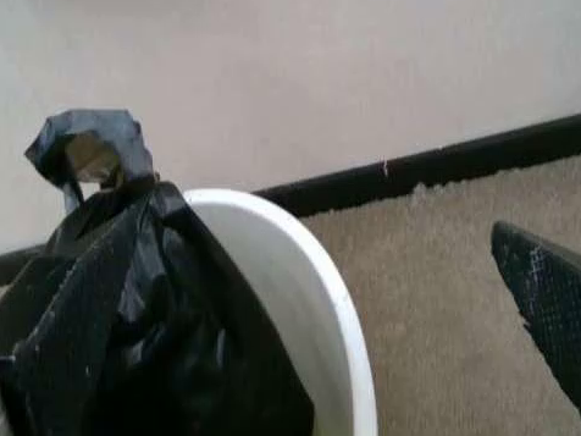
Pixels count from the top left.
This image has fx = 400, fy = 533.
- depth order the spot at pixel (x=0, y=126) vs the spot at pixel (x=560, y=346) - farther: spot at pixel (x=0, y=126)
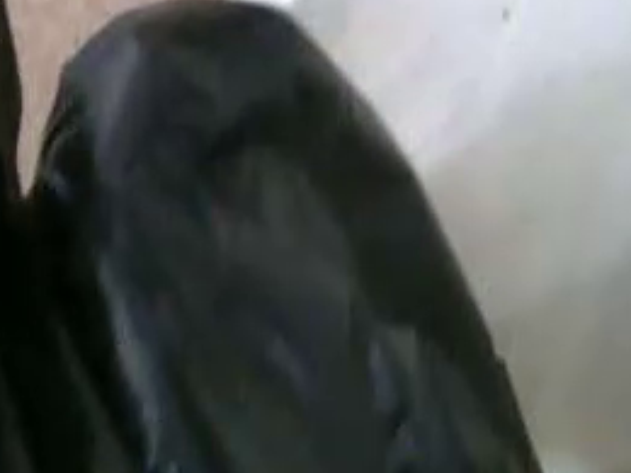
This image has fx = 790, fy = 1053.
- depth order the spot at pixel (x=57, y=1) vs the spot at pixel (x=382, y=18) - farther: spot at pixel (x=57, y=1)
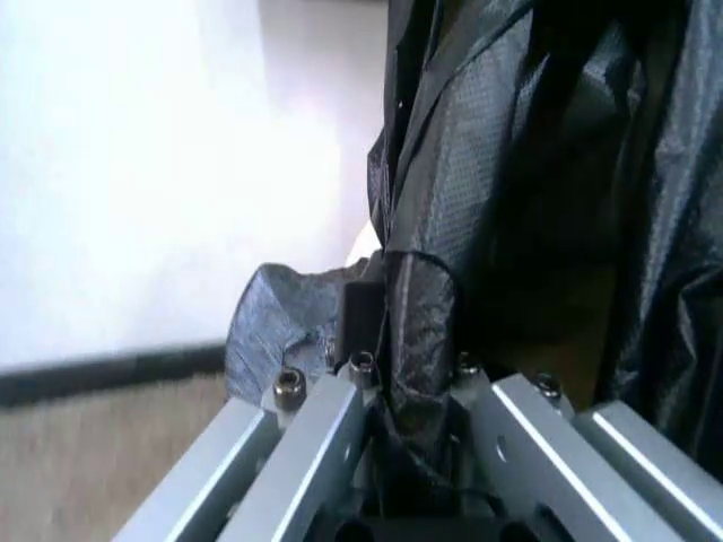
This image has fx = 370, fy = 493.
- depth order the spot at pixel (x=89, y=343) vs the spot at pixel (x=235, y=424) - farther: spot at pixel (x=89, y=343)
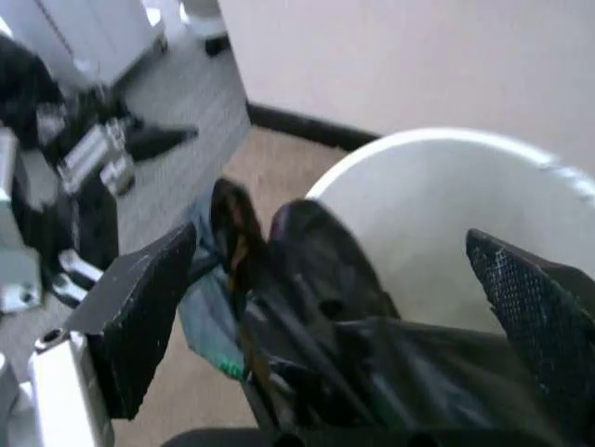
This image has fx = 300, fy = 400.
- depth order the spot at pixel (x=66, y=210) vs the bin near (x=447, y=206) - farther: bin near (x=447, y=206)
